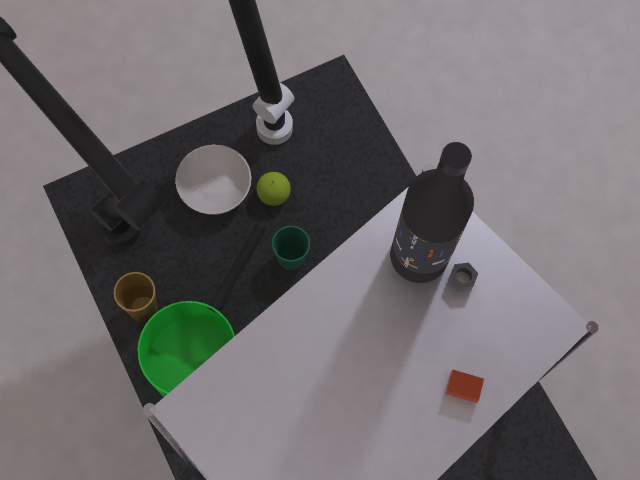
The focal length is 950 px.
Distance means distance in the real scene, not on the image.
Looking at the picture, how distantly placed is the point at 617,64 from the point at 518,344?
1.885 meters

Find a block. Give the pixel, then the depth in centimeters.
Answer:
[464, 386], 115.1 centimeters

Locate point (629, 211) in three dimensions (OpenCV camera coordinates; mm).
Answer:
(873, -80, 2670)

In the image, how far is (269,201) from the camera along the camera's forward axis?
1797 millimetres

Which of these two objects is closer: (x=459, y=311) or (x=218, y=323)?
(x=459, y=311)

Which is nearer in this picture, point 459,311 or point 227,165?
point 459,311

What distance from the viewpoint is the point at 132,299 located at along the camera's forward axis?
1.748m

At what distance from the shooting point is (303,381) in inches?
45.90

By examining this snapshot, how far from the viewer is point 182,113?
8.993 ft

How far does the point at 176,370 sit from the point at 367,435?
0.653 meters

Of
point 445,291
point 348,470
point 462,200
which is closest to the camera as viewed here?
point 462,200

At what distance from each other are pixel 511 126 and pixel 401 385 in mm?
1728

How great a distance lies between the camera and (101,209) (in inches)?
66.12

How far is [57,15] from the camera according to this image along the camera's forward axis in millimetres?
2844

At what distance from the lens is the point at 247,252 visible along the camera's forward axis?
5.513 feet

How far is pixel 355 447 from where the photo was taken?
1140 mm

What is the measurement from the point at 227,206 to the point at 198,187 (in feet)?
0.240

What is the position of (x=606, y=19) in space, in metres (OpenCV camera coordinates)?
(0.874, -0.673, 2.889)
